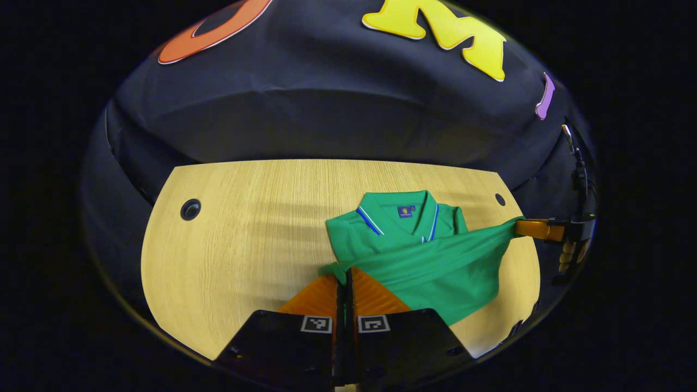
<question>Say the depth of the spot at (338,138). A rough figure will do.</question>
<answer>33 centimeters</answer>
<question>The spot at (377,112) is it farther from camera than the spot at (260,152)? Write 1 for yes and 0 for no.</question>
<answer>0</answer>
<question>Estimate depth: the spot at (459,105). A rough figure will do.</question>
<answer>26 centimeters</answer>
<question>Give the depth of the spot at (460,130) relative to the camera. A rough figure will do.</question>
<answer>32 centimeters</answer>
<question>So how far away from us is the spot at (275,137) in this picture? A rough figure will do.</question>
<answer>31 centimeters</answer>
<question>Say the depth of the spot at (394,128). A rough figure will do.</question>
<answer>32 centimeters</answer>
